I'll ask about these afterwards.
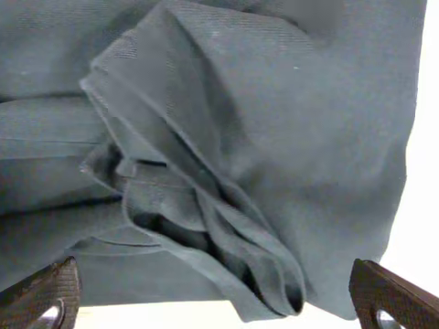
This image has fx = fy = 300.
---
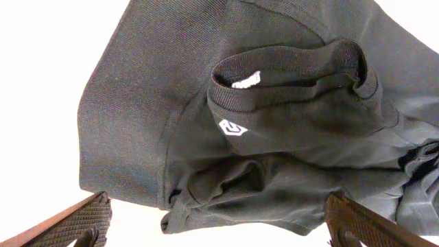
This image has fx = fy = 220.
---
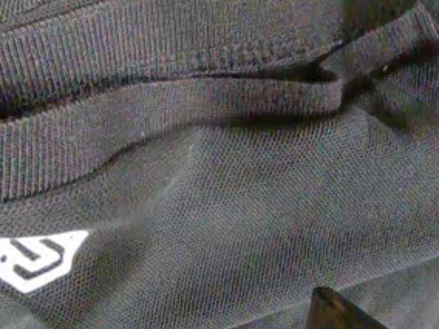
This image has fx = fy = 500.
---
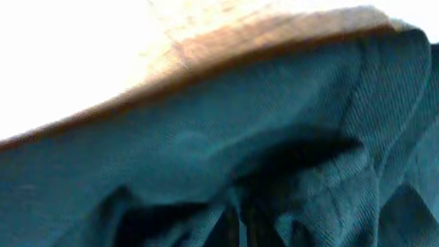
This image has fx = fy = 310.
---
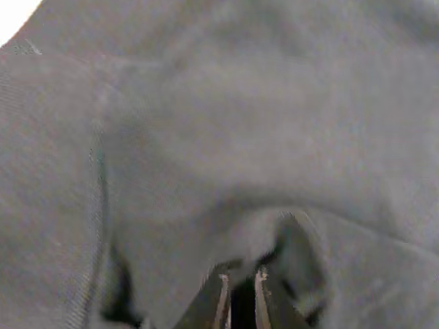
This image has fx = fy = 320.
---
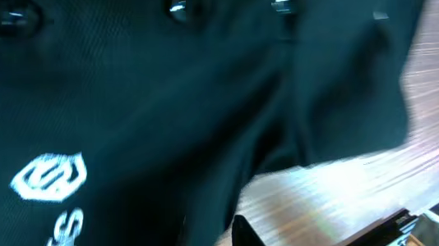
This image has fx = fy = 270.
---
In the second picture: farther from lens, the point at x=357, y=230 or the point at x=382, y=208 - The point at x=382, y=208
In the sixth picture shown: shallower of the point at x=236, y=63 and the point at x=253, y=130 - The point at x=236, y=63
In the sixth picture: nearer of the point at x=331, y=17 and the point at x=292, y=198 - The point at x=331, y=17
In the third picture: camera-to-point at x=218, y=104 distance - 12.8 centimeters
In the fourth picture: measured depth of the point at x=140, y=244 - 11.4 centimeters
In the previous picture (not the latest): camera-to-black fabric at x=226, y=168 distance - 13.6 centimeters
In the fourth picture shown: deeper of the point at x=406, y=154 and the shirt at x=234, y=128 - The point at x=406, y=154
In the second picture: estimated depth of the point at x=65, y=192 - 18.8 centimeters
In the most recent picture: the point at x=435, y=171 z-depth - 40.4 centimeters
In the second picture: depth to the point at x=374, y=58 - 18.6 centimeters
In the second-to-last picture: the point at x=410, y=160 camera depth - 15.0 centimeters
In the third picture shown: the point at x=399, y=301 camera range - 20.1 centimeters
